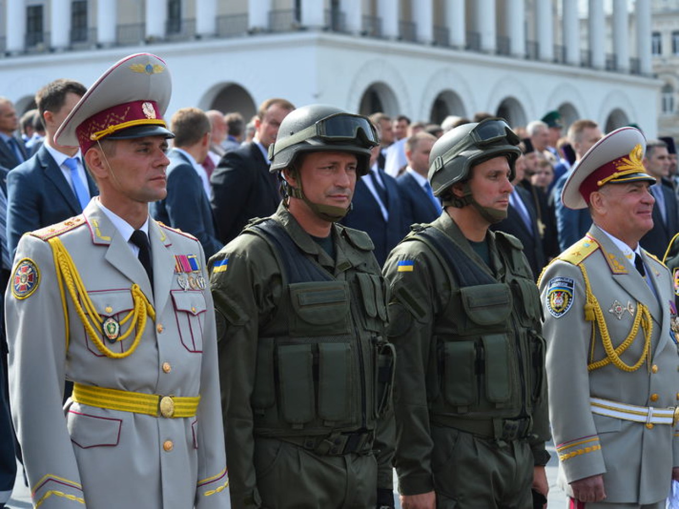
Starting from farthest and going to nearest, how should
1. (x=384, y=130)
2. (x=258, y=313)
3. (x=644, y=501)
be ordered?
(x=384, y=130) → (x=644, y=501) → (x=258, y=313)

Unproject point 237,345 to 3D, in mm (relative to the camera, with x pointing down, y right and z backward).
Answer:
(325, -365, -8497)

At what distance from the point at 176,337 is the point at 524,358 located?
2.40 metres

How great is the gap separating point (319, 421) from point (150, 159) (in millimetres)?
1291

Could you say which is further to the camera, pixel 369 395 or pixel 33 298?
pixel 369 395

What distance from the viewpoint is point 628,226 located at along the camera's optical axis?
10829 millimetres

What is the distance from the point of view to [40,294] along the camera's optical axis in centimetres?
737

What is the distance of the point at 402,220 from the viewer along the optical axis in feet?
63.9

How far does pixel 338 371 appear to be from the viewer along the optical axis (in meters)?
8.61

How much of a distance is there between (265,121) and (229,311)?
25.3 feet

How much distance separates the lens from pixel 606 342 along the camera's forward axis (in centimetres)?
1035

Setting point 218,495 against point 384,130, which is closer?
point 218,495

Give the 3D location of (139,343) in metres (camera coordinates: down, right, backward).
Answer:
(0.29, -0.64, -7.60)

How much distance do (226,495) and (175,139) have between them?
864 centimetres

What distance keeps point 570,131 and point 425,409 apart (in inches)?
623

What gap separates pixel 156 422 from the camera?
24.9ft

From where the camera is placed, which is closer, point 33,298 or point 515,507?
point 33,298

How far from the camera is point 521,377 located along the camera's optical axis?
9.75 m

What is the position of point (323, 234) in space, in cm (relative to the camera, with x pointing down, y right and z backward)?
(-8, -6, -916)

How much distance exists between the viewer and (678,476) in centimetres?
1091

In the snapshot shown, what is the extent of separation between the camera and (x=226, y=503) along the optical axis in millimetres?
7897

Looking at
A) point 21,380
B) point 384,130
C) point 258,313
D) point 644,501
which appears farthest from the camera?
point 384,130

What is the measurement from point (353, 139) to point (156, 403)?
1781 millimetres
